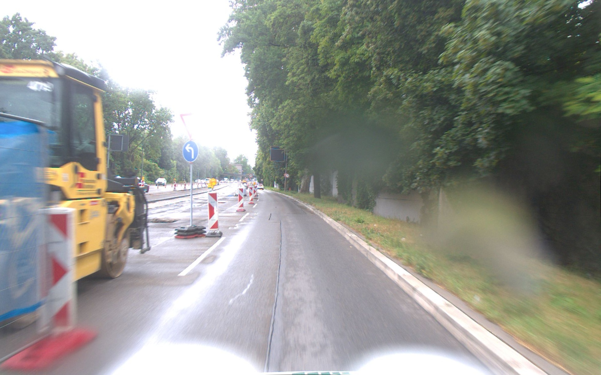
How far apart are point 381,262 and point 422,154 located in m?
4.72

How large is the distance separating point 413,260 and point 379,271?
0.63 metres

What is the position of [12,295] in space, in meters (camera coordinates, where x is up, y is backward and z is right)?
(-0.88, -4.19, -2.42)

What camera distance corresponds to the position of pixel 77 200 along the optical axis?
6.50 metres

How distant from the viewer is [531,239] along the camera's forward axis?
49.7ft

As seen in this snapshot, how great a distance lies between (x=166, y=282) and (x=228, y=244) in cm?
507

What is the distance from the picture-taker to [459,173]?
498 inches

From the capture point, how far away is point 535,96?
952 centimetres

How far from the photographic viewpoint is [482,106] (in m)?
9.98

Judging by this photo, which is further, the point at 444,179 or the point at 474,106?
the point at 444,179

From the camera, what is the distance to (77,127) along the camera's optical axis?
20.9 feet

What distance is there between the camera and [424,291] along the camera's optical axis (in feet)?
22.2

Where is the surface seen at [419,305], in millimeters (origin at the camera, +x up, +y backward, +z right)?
(-1519, -6642, 1504)

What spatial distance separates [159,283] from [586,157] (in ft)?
39.3

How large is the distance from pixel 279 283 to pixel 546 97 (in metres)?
5.34

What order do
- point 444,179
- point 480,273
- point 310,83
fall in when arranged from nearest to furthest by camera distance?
point 480,273
point 444,179
point 310,83

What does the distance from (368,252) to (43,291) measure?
7730mm

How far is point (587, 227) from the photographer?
13.9 m

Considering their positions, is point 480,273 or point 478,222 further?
point 478,222

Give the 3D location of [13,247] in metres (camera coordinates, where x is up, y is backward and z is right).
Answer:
(-0.50, -4.18, -2.42)

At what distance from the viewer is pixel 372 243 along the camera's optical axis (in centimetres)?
1181

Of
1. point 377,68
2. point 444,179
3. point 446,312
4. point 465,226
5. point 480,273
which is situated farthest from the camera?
point 465,226

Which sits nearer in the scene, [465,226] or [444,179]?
[444,179]
